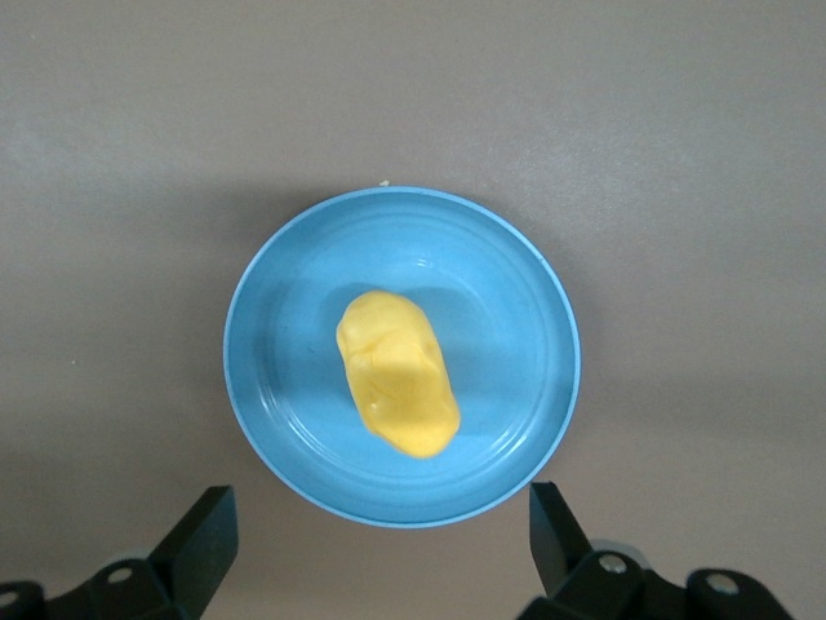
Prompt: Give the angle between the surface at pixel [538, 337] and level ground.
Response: 21 degrees

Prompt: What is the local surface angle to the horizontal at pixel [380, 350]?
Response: 16 degrees

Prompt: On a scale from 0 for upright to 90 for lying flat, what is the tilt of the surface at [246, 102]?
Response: 90 degrees

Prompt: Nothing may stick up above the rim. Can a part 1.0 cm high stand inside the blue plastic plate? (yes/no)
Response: yes

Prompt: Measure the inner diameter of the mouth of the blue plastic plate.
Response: 18.9 cm

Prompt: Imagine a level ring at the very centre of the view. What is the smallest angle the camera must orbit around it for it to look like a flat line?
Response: 77 degrees

